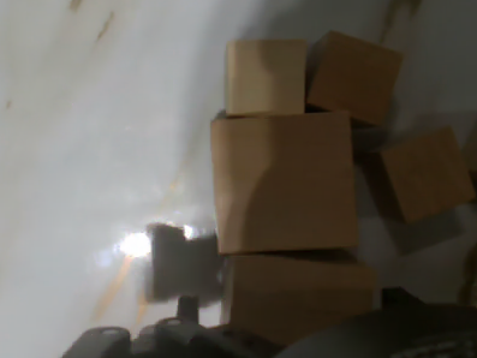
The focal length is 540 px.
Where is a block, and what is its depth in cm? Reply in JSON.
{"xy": [281, 156], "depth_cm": 20.3}
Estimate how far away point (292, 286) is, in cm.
19.0
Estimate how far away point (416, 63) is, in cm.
25.7
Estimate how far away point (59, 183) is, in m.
0.26
